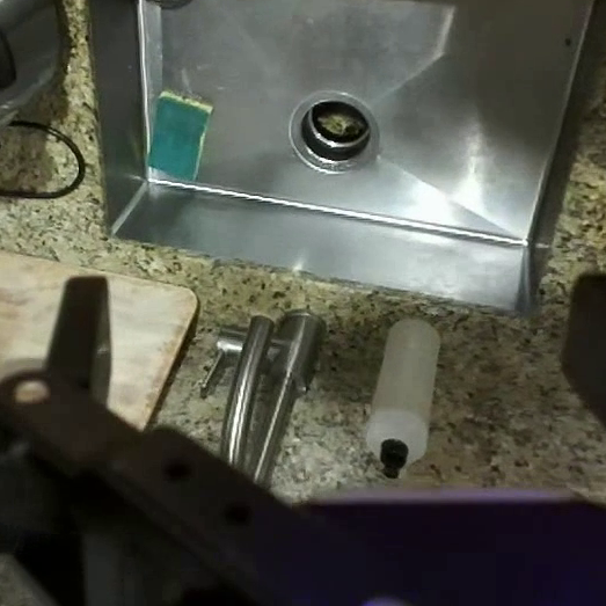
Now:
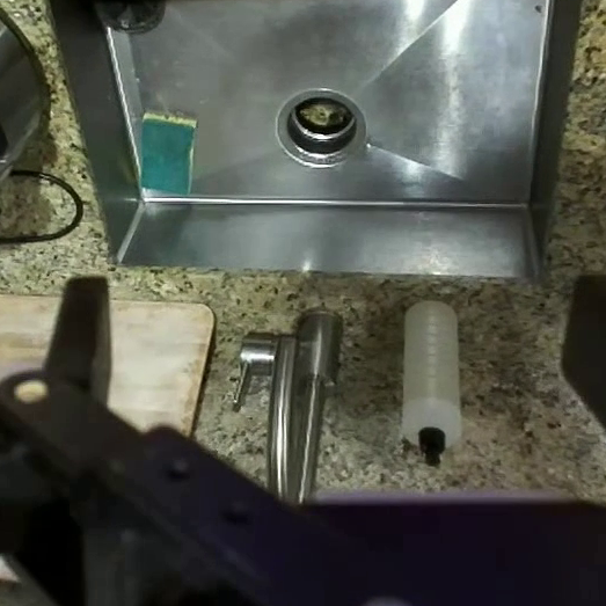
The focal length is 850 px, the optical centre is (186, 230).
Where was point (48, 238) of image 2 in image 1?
[46, 196]
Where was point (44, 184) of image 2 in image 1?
[51, 140]
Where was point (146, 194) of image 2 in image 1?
[151, 174]
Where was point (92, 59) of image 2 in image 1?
[119, 28]
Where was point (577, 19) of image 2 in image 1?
[603, 46]
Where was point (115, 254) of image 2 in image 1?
[110, 224]
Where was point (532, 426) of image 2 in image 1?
[499, 461]
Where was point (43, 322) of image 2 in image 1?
[26, 281]
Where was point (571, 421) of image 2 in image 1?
[540, 462]
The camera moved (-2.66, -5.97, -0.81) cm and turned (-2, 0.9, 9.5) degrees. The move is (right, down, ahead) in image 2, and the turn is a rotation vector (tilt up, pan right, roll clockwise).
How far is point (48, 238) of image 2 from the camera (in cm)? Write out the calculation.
Match in image 1: (46, 196)
Lens distortion: small
Without the rotation = (46, 196) rotated by (2, -0.9, -9.5) degrees = (26, 191)
Parallax in y = 191 - 238 = -47 px
Pixels from centre = 191 - 230 = -39 px
Depth = (focal length · move down - pixels from centre · move ahead) / parallax = (850 · (-5.97) - (-39) · (-0.81)) / (-47) = (-5074.5 - 31.59) / (-47) = -5106.09 / (-47) = 108.6 cm
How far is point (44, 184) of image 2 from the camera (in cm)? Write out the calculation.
Match in image 1: (51, 140)
Lens distortion: small
Without the rotation = (51, 140) rotated by (2, -0.9, -9.5) degrees = (21, 135)
Parallax in y = 135 - 184 = -49 px
Pixels from centre = 135 - 230 = -95 px
Depth = (focal length · move down - pixels from centre · move ahead) / parallax = (850 · (-5.97) - (-95) · (-0.81)) / (-49) = (-5074.5 - 76.95) / (-49) = -5151.45 / (-49) = 105.1 cm
